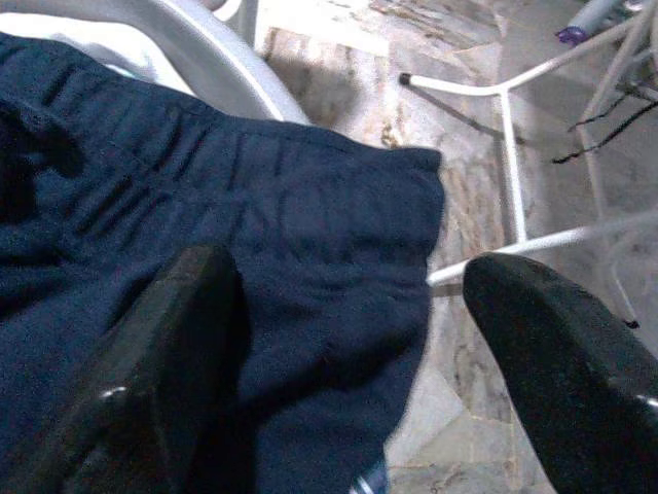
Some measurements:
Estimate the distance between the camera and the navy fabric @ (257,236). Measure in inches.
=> The navy fabric @ (257,236) sits 4.5 inches from the camera.
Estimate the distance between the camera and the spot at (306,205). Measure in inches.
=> The spot at (306,205) sits 4.6 inches from the camera.
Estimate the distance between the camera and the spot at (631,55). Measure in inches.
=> The spot at (631,55) sits 29.7 inches from the camera.
